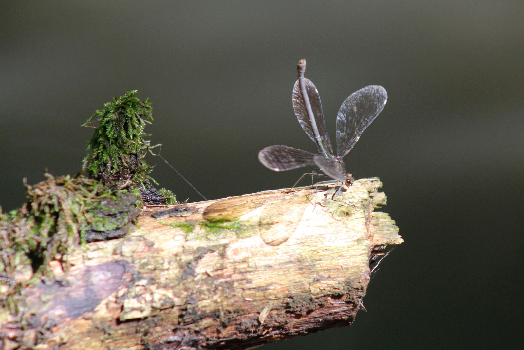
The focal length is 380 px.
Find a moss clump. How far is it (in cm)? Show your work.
Position in the image: (123, 148)
Edges: (114, 99), (144, 203)
Size in pixels = sqrt((144 - 114)**2 + (203 - 99)**2) = 108 px
Actual size ~ 4.0 cm
Distance = focal length * actual size / size in pixels = 380 * 4.0 / 108 = 14.1 cm
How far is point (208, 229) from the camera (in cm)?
12.0
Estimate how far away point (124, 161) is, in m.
0.139
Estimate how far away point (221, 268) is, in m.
0.113
